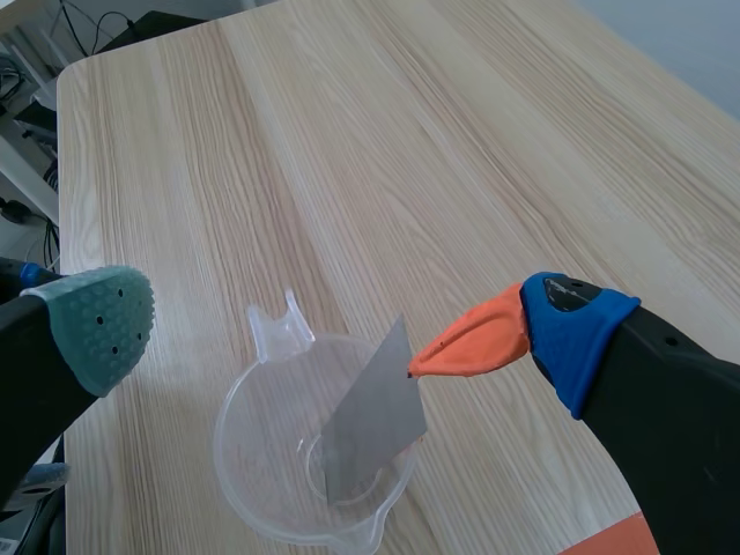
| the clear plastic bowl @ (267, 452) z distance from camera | 288 mm |
